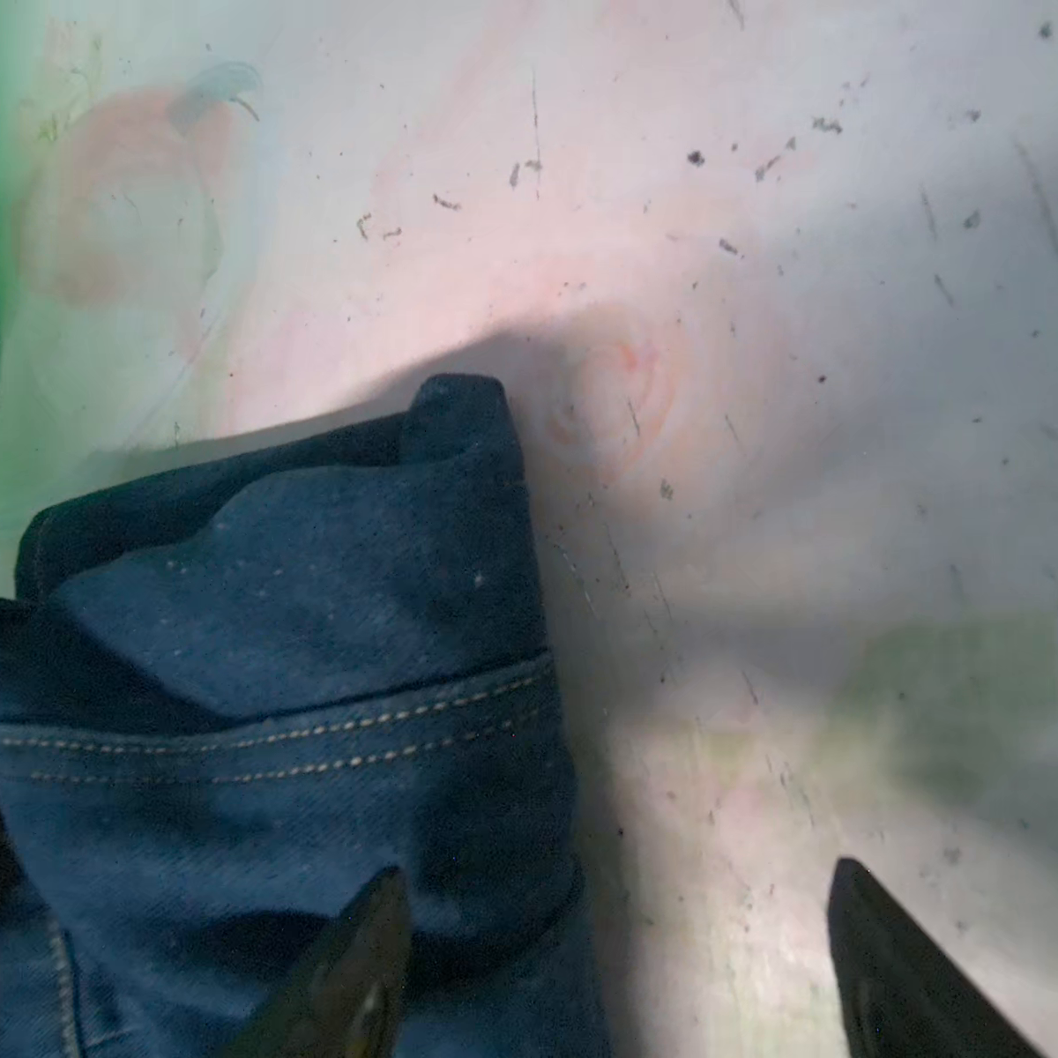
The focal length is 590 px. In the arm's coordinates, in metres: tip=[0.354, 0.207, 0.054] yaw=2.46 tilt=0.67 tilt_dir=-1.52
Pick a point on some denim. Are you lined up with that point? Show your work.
Denim: at (251, 707)
Going straight down, the gripper lands at: (689, 791)
Error right in the image ≈ -0.079 m
Error up in the image ≈ 0.018 m
Image right, in the arm's axes = (cos(yaw), sin(yaw)) = (cos(2.46), sin(2.46)) = (-0.777, 0.630)
Image up, in the arm's axes = (-sin(yaw), cos(yaw)) = (-0.630, -0.777)
Move = error right × image right + error up × image up = -0.079 × (-0.777, 0.630) + 0.018 × (-0.630, -0.777) = (0.050, -0.064) m
New position = tip + move = (0.354, 0.207) + (0.050, -0.064) = (0.404, 0.143) m
Length of the move = √(0.050² + (-0.064)²) = 0.081 m
Lined up (within 0.02 m)? 0.081 ≥ 0.02, so no
